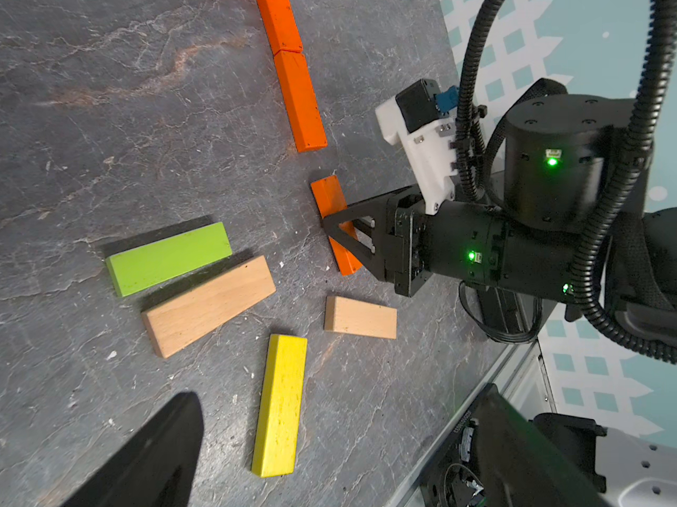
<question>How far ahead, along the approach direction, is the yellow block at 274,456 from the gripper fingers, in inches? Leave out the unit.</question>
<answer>3.5</answer>
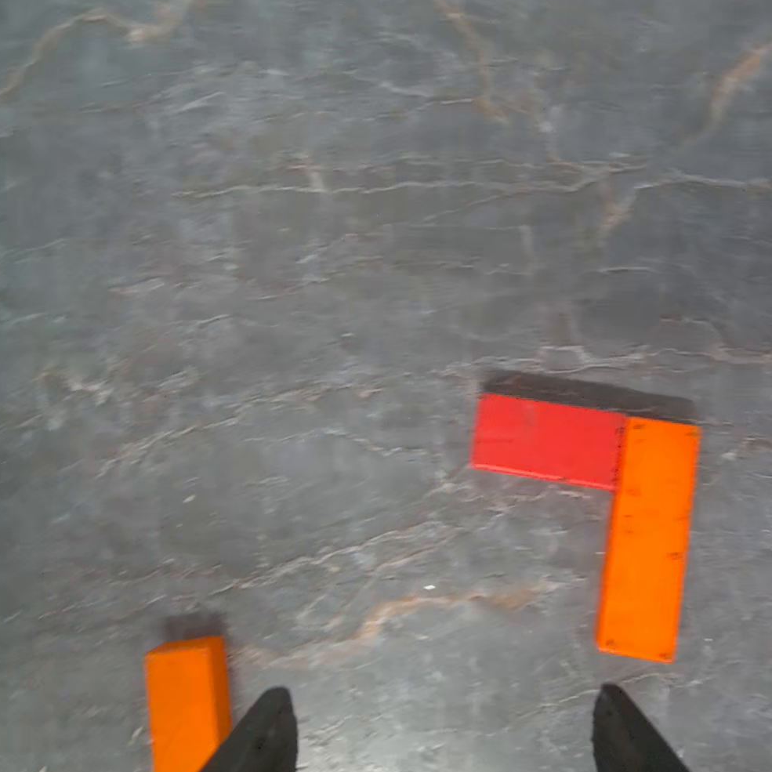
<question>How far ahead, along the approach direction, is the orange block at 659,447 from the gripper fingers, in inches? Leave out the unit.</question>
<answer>5.2</answer>
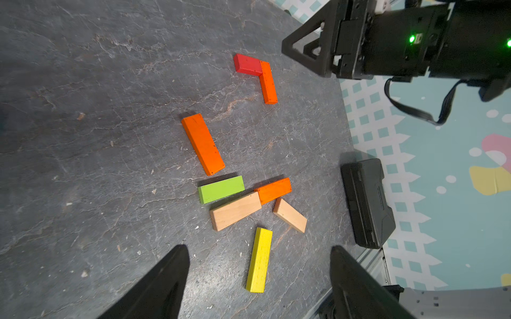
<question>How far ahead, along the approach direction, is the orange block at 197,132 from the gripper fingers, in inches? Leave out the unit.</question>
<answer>7.6</answer>
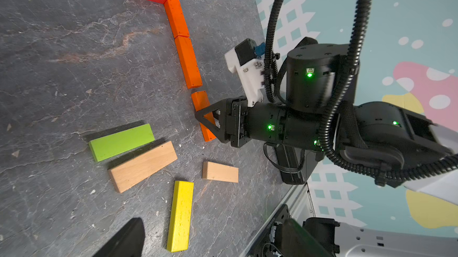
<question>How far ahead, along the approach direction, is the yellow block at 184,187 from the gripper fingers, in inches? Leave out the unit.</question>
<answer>5.6</answer>
